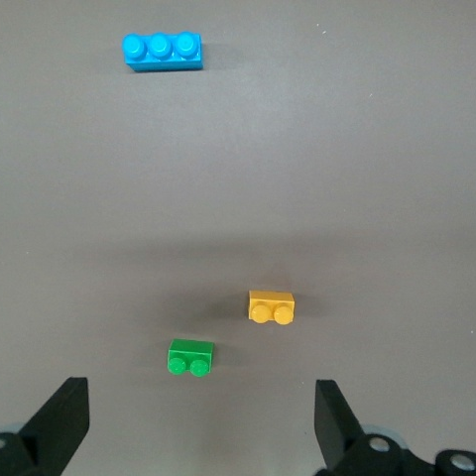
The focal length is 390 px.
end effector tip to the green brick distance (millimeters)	401
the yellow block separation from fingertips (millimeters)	371
